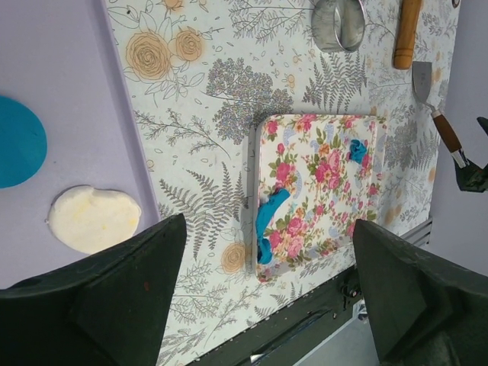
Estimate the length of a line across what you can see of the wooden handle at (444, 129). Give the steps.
Actual size ~ 7.8 cm
Edges: (437, 115), (456, 150)
Size in the image = sqrt((456 - 437)**2 + (150 - 115)**2) = 40 px
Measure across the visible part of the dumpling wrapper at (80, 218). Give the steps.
Actual size ~ 6.9 cm
Edges: (48, 213), (136, 228)
Size in the image = sqrt((136 - 48)**2 + (228 - 213)**2) = 89 px
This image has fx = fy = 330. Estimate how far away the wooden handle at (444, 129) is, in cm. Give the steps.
Distance = focal length * actual size / size in the image = 330 * 7.8 / 40 = 64.3 cm
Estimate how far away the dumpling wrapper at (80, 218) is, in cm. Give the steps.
Distance = focal length * actual size / size in the image = 330 * 6.9 / 89 = 25.6 cm
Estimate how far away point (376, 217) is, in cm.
63.9
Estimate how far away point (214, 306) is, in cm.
39.2
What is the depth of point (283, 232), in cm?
44.8
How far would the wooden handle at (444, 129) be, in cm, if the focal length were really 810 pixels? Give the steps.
Distance = focal length * actual size / size in the image = 810 * 7.8 / 40 = 157.9 cm
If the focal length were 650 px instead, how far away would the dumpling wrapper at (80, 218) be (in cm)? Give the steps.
Distance = focal length * actual size / size in the image = 650 * 6.9 / 89 = 50.4 cm
